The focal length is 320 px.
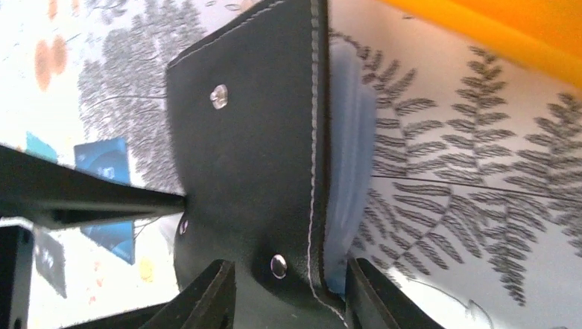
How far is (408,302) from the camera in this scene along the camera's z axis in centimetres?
6.5

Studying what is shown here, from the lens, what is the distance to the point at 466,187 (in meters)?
0.087

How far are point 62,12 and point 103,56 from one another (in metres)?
0.074

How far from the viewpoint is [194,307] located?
0.212 ft

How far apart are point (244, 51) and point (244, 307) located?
0.107 metres

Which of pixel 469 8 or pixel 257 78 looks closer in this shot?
pixel 469 8

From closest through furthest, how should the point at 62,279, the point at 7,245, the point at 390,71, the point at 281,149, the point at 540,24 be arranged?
1. the point at 540,24
2. the point at 390,71
3. the point at 281,149
4. the point at 7,245
5. the point at 62,279

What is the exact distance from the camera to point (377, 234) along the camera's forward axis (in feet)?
0.340

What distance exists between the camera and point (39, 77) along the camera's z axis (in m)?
0.280

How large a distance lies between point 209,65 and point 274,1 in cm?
4.4

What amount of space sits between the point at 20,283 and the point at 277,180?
5.24 inches

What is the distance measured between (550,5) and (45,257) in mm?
414

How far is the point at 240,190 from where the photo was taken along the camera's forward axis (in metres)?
0.134

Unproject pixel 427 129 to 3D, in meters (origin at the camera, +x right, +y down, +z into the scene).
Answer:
(0.039, -0.010, 0.091)

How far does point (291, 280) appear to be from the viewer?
0.118m

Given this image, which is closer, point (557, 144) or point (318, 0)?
point (557, 144)

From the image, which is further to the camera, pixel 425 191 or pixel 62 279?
pixel 62 279

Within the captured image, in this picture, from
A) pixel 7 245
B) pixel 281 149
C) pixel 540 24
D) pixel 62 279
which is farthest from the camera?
pixel 62 279

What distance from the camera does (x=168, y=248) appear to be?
179mm

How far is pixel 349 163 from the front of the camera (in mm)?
105

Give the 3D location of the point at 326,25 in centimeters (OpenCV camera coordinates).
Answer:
(1.1, -4.3, 9.8)

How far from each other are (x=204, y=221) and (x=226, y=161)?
35mm

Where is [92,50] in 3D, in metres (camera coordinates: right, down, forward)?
(-0.135, -0.078, 0.213)
